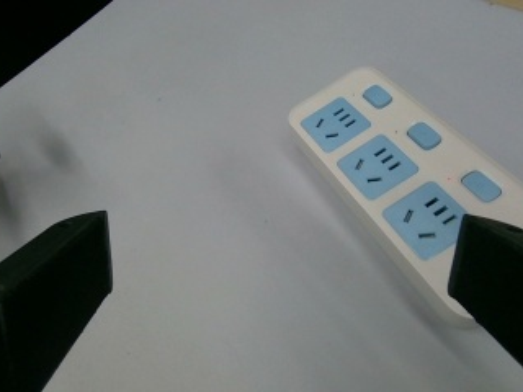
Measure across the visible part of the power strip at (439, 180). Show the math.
Real size ≈ 7.3 cm
Endpoints: (376, 233), (478, 149)
Size in pixels = √((478 - 376)² + (233 - 149)²) = 132 px
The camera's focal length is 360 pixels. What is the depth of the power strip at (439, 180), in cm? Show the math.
Depth = focal length × real size / size in pixels = 360 × 7.3 / 132 = 19.9 cm
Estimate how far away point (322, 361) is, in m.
0.192
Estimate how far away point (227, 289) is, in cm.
23.0
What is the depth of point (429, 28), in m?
0.281
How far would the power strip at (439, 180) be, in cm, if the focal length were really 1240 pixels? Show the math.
Depth = focal length × real size / size in pixels = 1240 × 7.3 / 132 = 68.6 cm
